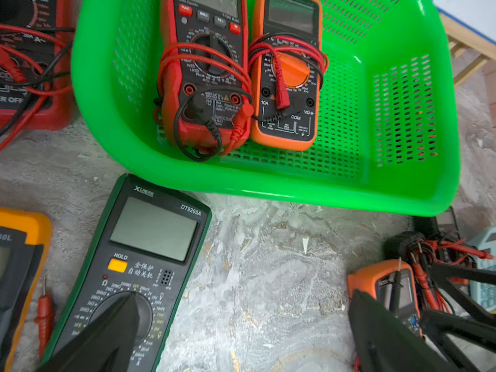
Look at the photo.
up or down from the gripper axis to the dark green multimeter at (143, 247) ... down
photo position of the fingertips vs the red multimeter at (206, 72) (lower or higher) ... lower
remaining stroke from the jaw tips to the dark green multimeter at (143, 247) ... 3.0 inches
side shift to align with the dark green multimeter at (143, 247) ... 3.2 inches left
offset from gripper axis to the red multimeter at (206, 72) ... 1.2 inches left and 2.9 inches up
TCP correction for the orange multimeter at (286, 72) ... 1.8 inches right and 2.7 inches up
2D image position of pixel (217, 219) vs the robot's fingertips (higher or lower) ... higher
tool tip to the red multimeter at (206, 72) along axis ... 5.5 inches
